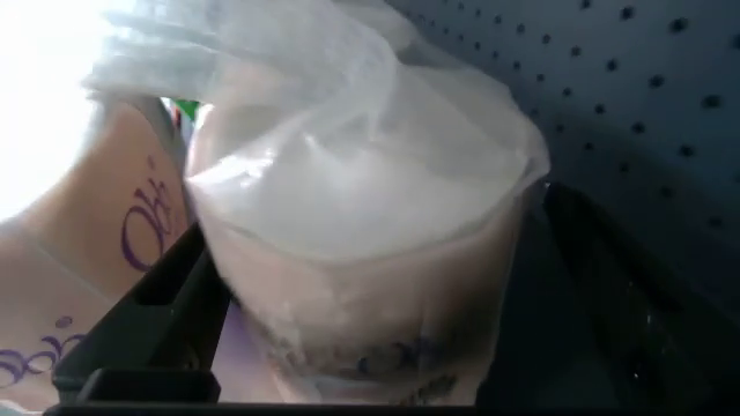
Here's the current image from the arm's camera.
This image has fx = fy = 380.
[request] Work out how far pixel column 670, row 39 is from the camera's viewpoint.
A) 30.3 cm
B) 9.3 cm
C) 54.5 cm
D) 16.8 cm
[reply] D)
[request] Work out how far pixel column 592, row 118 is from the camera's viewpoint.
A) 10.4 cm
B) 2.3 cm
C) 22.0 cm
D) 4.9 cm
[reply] C)
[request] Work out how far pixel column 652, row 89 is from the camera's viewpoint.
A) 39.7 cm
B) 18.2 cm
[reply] B)
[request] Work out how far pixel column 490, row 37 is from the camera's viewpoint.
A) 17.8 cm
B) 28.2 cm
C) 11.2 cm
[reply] B)
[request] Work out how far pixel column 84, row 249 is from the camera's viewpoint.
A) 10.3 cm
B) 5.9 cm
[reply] A)
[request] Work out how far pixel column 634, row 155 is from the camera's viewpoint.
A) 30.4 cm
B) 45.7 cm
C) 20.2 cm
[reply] C)
